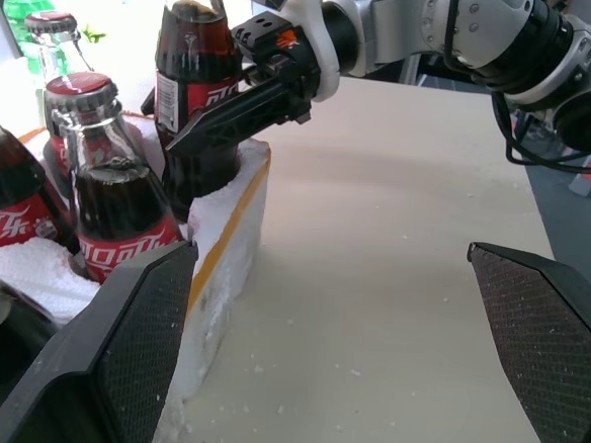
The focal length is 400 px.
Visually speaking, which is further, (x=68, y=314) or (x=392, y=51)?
(x=392, y=51)

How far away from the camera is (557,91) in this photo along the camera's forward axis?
0.892 feet

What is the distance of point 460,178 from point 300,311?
264 millimetres

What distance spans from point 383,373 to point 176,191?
18.4cm

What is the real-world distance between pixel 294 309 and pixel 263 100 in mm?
157

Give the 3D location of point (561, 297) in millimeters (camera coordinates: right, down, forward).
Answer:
(46, 13, 69)

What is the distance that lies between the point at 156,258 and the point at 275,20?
0.666ft

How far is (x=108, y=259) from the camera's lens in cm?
20.3

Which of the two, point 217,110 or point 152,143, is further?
point 152,143

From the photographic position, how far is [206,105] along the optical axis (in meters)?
0.229

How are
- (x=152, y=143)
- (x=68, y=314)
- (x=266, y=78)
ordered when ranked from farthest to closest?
1. (x=152, y=143)
2. (x=266, y=78)
3. (x=68, y=314)

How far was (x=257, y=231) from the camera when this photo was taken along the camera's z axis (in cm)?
32.4

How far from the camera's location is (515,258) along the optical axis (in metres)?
0.085

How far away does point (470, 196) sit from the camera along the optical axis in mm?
425

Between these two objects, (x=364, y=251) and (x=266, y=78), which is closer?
(x=266, y=78)

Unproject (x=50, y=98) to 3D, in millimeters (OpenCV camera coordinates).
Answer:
(-102, -51, 165)

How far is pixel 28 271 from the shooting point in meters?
0.202

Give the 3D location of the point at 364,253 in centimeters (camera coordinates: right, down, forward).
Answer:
(6.1, 2.8, 35.3)

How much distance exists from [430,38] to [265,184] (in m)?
0.149

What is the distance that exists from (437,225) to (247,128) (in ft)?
0.769

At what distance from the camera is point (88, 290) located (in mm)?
196

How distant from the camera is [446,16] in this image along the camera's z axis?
0.804ft

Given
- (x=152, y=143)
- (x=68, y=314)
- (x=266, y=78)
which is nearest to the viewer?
(x=68, y=314)
